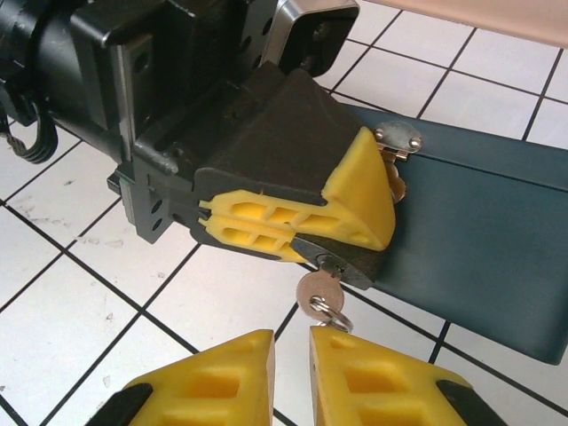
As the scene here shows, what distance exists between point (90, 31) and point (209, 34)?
0.106 ft

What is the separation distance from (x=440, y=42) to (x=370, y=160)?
0.411 m

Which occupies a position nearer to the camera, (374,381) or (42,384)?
(374,381)

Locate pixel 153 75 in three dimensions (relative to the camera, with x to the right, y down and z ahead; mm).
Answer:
(-36, -39, 97)

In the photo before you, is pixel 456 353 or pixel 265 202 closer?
pixel 265 202

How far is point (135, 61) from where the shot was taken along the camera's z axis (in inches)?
3.46

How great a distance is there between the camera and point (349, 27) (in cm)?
16.8

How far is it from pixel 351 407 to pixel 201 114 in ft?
0.309

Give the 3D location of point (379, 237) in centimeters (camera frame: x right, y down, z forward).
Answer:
(3.2, 0.7, 11.9)

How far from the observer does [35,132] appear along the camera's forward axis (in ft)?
1.293

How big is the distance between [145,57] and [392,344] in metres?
0.234

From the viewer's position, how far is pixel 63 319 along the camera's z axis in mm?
274

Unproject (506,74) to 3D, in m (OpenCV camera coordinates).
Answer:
(0.252, -0.160, 0.393)

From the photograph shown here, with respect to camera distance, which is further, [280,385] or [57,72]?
[280,385]

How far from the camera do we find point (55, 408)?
239 millimetres

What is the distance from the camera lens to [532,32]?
425 mm

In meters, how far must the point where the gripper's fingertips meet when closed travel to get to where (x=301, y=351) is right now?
0.167

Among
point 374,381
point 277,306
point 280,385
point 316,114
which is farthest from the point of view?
point 277,306

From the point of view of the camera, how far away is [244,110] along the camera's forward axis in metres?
0.117

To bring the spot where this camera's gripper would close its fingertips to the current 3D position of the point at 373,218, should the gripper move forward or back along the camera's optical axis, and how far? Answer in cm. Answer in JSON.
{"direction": "forward", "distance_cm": 2.3}

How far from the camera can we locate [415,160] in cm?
14.6

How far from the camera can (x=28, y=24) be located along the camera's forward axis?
105 millimetres

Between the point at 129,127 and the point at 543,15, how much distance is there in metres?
0.520

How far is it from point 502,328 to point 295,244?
7.9 centimetres

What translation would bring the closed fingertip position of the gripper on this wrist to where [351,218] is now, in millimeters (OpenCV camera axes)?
(19, -34, 16)

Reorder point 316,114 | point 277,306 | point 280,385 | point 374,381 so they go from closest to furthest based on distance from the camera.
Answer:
1. point 374,381
2. point 316,114
3. point 280,385
4. point 277,306

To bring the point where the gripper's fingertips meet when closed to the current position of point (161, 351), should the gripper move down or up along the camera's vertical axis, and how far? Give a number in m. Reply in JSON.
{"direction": "down", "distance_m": 0.064}
